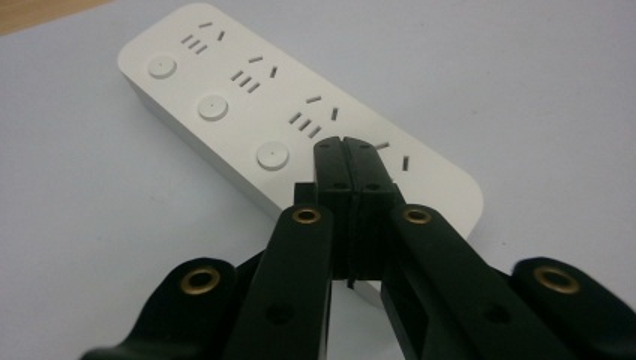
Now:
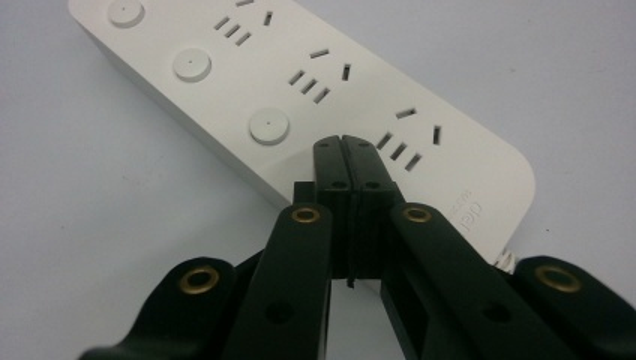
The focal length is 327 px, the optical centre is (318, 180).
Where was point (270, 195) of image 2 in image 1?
[273, 212]
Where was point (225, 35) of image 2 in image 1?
[240, 84]
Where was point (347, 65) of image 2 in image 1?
[335, 108]
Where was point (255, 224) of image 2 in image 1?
[259, 236]
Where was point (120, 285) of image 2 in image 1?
[145, 287]
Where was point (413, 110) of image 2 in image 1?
[387, 143]
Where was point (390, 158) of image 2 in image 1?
hidden
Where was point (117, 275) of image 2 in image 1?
[142, 278]
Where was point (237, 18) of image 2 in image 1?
[249, 72]
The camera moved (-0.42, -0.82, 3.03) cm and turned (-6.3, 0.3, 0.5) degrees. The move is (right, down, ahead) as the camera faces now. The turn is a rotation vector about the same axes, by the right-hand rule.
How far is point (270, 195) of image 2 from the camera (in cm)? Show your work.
Same point in image 1: (273, 212)
Lens distortion: small
With the camera's turn undone = (273, 212) rotated by (6.3, -0.3, -0.5) degrees = (272, 176)
Shift in y = 176 - 195 = -19 px
Pixels from centre = 176 - 180 = -4 px
Depth = (focal length * move down - pixels from centre * move ahead) / shift = (327 * (-0.82) - (-4) * 3.03) / (-19) = (-268.14 - (-12.12)) / (-19) = -256.02 / (-19) = 13.5 cm
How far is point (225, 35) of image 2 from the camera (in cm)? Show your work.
Same point in image 1: (240, 84)
Lens distortion: small
With the camera's turn undone = (240, 84) rotated by (6.3, -0.3, -0.5) degrees = (234, 44)
Shift in x = 234 - 225 = 9 px, too small to triangulate
Estimated depth ~ 14.0 cm
